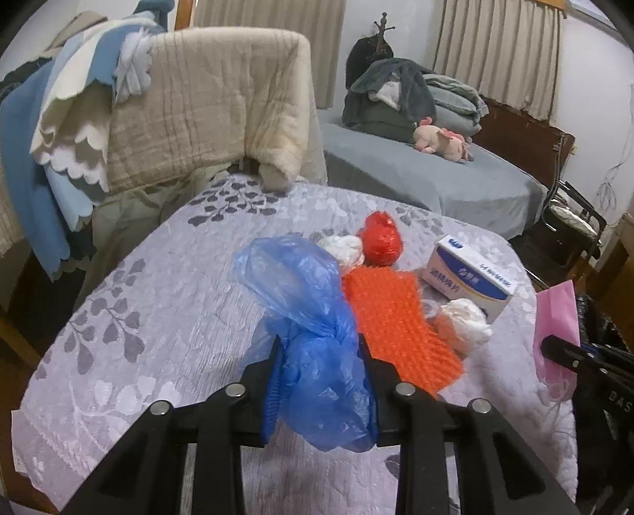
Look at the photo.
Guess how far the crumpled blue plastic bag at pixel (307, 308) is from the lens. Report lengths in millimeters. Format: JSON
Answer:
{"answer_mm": 97}
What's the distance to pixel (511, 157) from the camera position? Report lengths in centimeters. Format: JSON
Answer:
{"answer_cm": 173.6}
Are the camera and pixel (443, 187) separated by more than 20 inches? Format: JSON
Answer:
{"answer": true}
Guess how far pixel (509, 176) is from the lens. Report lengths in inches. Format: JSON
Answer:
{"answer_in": 48.3}
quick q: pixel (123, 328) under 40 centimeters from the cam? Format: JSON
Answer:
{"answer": true}
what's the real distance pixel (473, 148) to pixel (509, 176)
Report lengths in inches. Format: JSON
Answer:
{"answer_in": 21.9}
